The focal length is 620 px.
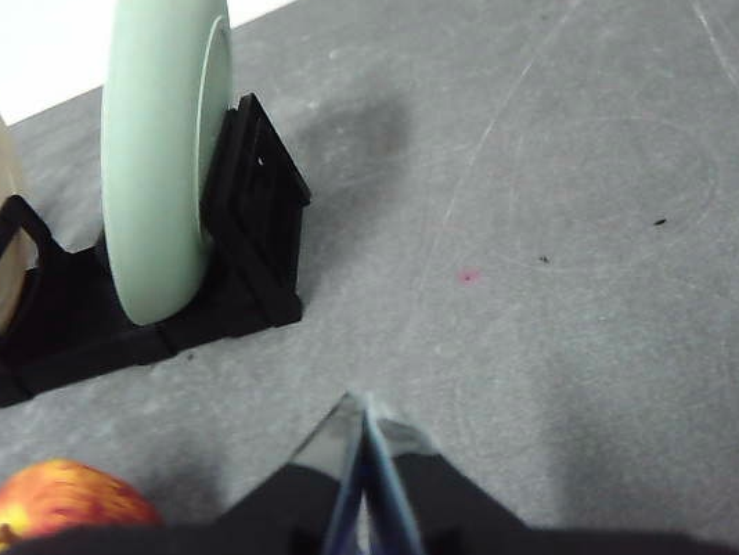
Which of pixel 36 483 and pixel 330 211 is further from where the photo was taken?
pixel 330 211

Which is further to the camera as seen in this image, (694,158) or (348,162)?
(348,162)

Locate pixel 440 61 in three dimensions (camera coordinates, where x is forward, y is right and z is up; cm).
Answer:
(47.3, 5.4, 16.2)

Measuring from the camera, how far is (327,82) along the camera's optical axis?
20.74 inches

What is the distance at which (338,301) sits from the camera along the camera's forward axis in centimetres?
33.0

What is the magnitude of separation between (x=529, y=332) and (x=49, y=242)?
0.33m

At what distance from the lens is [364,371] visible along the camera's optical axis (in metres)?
0.29

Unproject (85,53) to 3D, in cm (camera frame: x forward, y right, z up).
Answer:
(74.4, -33.7, 26.6)

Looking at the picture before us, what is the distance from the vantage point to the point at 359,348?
301mm

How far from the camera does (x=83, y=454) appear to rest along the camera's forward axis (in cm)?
32.1

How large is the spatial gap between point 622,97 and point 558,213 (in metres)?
0.10

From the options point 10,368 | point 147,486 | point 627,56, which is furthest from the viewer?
point 627,56

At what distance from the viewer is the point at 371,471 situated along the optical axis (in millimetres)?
110

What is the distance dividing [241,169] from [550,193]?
158 millimetres

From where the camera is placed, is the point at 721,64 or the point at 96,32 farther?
the point at 96,32

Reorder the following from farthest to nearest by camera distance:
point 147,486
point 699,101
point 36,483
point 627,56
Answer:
point 627,56 > point 699,101 > point 147,486 > point 36,483

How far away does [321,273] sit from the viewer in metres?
0.35

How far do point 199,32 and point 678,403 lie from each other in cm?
23.6

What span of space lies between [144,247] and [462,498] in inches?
7.86

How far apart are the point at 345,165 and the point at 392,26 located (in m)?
0.20

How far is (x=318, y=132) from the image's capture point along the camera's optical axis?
0.47 m

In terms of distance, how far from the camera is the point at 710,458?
20.6 cm

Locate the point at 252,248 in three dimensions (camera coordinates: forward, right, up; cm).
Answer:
(30.3, -5.7, 1.4)
